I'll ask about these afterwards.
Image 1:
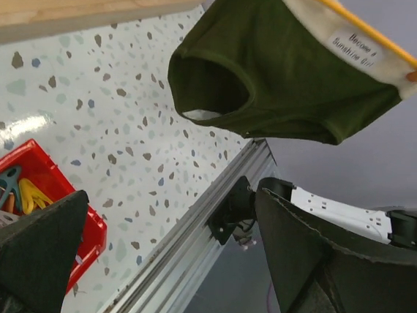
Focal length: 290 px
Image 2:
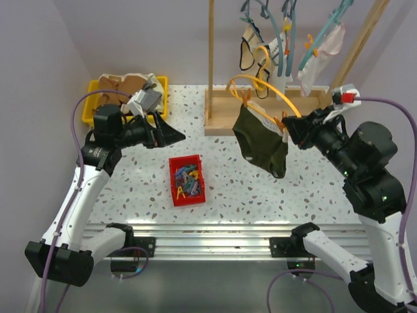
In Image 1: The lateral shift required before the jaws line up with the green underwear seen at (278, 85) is 118 mm to the right.
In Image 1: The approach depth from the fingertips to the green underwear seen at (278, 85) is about 199 mm.
